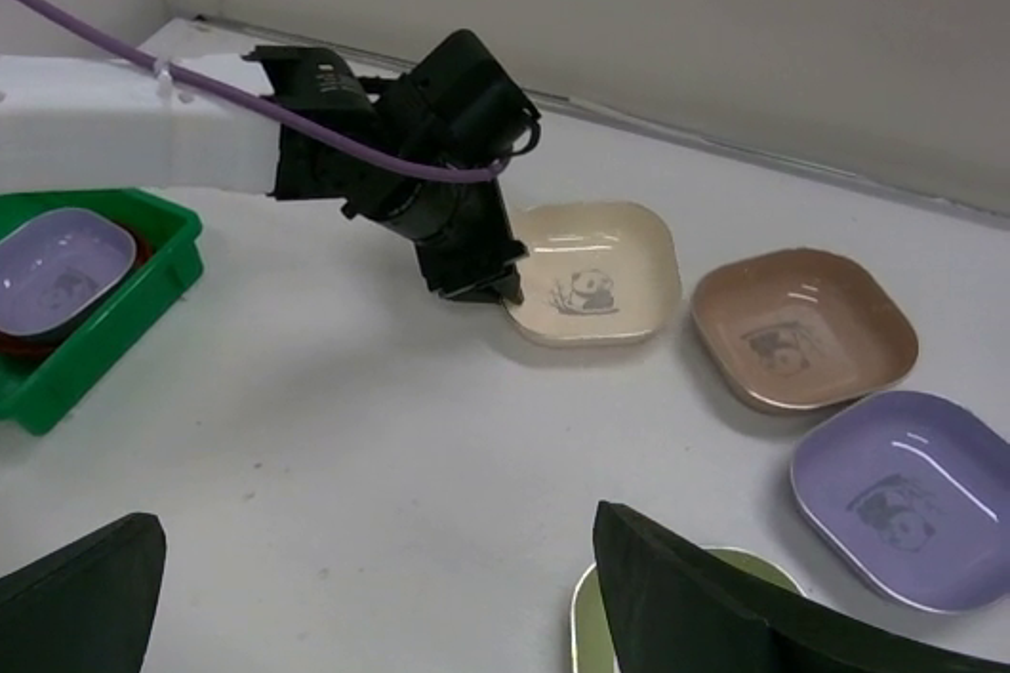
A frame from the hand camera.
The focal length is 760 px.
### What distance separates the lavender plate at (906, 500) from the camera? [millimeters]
I'd estimate 508mm.

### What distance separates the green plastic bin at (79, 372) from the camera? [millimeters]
I'd estimate 626mm.

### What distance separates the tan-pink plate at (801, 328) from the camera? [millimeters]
I'd estimate 593mm.

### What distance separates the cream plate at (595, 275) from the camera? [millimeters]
I'd estimate 652mm.

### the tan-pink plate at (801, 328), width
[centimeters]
Something like 14.3cm.

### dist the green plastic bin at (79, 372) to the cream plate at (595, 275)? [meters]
About 0.446m apart.

